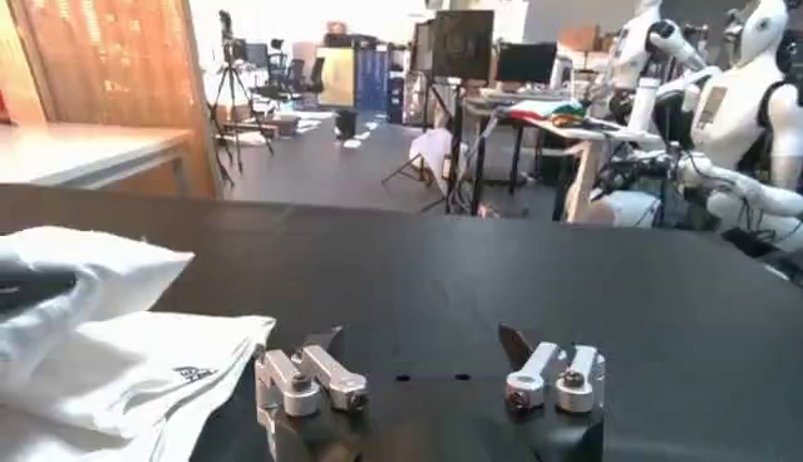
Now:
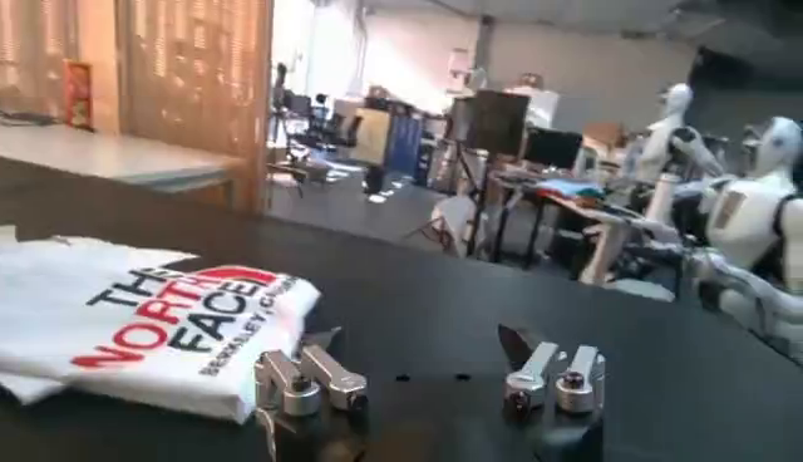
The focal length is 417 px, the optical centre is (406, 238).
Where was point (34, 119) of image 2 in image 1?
out of view
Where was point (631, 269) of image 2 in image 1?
[616, 182]
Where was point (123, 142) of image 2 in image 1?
[51, 132]
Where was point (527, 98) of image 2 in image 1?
[492, 13]
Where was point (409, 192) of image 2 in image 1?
[384, 132]
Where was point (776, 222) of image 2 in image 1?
[761, 114]
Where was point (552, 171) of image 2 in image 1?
[528, 89]
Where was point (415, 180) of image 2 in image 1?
[389, 117]
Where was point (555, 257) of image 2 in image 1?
[539, 179]
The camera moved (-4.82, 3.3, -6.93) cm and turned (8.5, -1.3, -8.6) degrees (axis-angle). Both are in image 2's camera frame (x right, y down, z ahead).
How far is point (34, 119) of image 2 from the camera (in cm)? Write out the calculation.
In image 1: out of view, so can't triangulate
Depth by eye ≈ 136.8 cm
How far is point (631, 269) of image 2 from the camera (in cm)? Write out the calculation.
In image 1: (616, 182)
Lens distortion: small
With the camera's turn undone = (616, 182) rotated by (-8.5, 1.3, 8.6) degrees = (629, 277)
Parallax in y = 277 - 269 = 8 px, too small to triangulate
Depth by eye ≈ 201.3 cm
